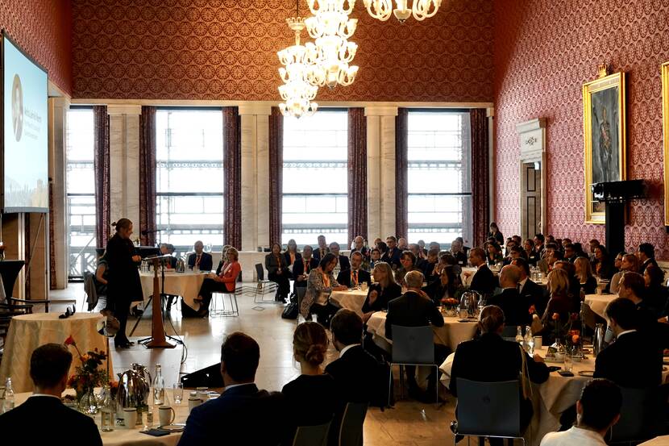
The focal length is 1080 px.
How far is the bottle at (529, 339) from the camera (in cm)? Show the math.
Edges: (529, 326), (529, 355)
Physical size ≈ 22.8 cm
Size in the image = 355 - 326 = 29 px
Depth = focal length · physical size / size in the image = 1080 · 22.8 / 29 = 849.1 cm
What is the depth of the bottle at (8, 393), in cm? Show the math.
Edges: (9, 377), (3, 412)
Physical size ≈ 20.1 cm
Size in the image = √((9 - 3)² + (412 - 377)²) = 36 px
Depth = focal length · physical size / size in the image = 1080 · 20.1 / 36 = 603.0 cm
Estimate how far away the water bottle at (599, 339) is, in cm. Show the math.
Edges: (601, 323), (596, 355)
Physical size ≈ 25.0 cm
Size in the image = √((601 - 596)² + (355 - 323)²) = 32 px
Depth = focal length · physical size / size in the image = 1080 · 25.0 / 32 = 843.8 cm
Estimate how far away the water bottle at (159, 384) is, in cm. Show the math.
Edges: (157, 363), (159, 405)
Physical size ≈ 24.4 cm
Size in the image = √((159 - 157)² + (405 - 363)²) = 42 px
Depth = focal length · physical size / size in the image = 1080 · 24.4 / 42 = 627.4 cm
